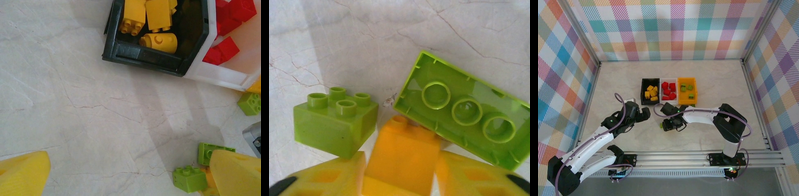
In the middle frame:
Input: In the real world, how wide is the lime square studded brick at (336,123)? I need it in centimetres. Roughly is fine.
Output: 4 cm
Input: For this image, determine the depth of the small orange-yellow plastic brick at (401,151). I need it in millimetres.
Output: 80 mm
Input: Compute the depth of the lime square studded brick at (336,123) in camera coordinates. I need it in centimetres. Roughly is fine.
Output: 7 cm
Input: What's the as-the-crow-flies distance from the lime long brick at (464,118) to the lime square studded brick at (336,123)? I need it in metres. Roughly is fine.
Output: 0.06 m
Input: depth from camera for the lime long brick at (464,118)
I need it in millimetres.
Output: 75 mm
